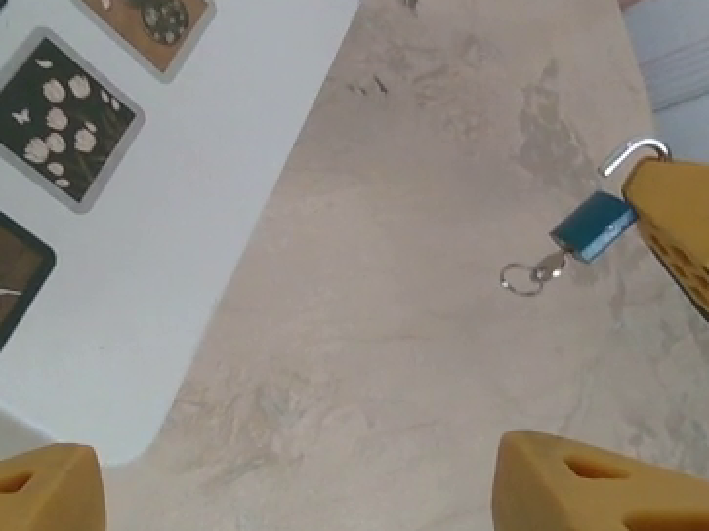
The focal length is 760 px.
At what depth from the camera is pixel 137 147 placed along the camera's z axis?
209 mm

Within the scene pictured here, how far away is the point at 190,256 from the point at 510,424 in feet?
0.931

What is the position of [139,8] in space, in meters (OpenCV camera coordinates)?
(-0.064, -0.077, 0.217)

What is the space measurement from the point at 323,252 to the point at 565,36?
34.4 cm

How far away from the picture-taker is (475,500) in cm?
41.3

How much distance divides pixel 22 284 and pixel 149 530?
0.138 metres

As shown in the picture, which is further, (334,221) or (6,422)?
(334,221)

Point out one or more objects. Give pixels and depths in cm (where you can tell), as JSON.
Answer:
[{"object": "small ring", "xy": [522, 278]}, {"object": "padlock", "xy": [590, 225], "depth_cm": 27.5}]

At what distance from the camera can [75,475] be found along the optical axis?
0.084 meters

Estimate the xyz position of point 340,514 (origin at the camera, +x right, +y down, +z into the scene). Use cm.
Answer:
(-0.7, 10.9, 34.7)

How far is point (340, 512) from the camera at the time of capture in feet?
1.140

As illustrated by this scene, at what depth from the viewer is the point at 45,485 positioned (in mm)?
79

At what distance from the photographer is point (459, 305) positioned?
437mm

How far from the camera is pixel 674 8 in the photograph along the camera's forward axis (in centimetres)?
72.6

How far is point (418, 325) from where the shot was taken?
0.409m

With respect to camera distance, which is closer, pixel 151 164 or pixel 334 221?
pixel 151 164

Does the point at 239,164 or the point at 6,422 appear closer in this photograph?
the point at 6,422

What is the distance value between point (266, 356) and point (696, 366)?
43.1cm
